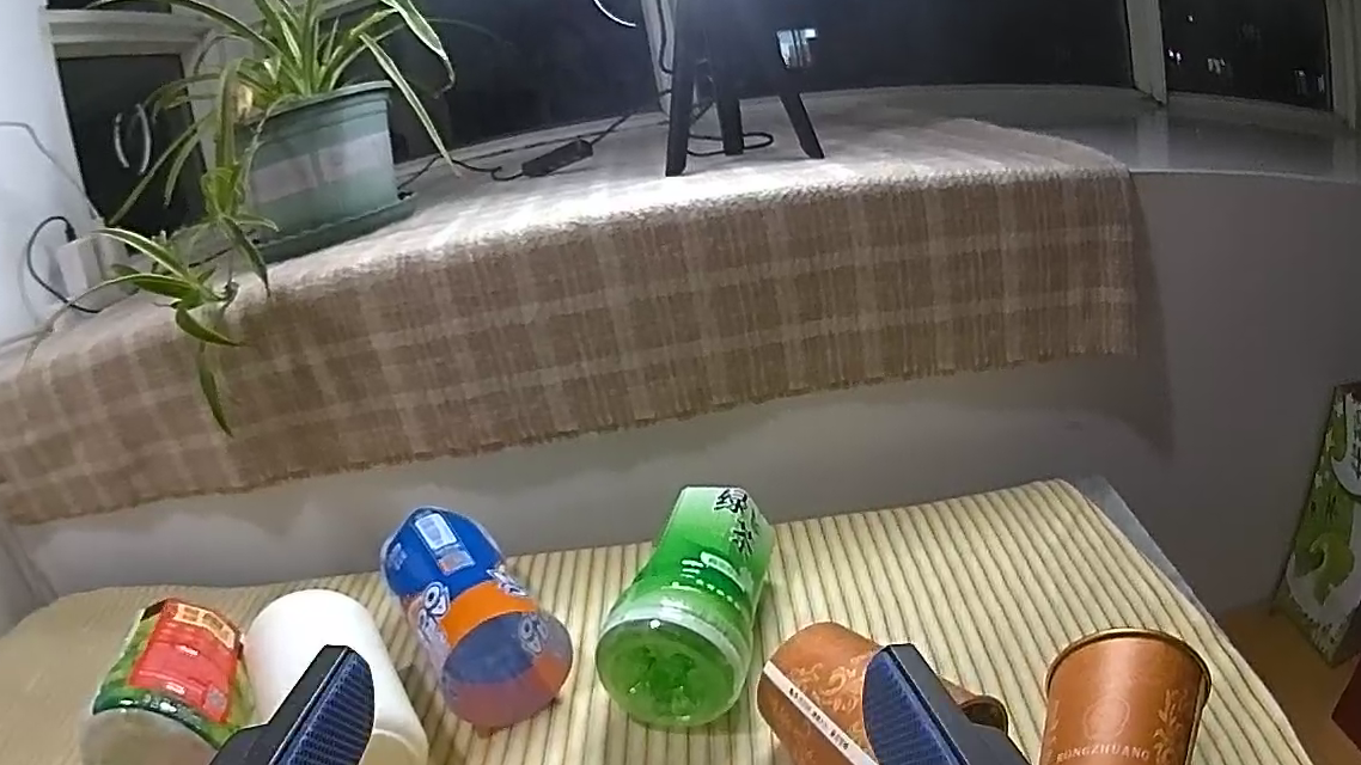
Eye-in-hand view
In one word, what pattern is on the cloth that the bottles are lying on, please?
Striped

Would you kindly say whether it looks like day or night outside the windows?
Night, dark outside

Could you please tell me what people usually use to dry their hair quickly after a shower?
A hair dryer

Teleop here, how wide is the green cup at pixel (688, 612) so I can set the jaws (centimetres)? Leave out the unit.
6

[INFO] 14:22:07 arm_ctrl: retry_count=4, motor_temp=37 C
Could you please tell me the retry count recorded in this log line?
4 retries

So how far away from us is the red-green cup at pixel (166, 695) in this picture (centimetres)? Leave out the unit.
26

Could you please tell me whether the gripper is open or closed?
It is open

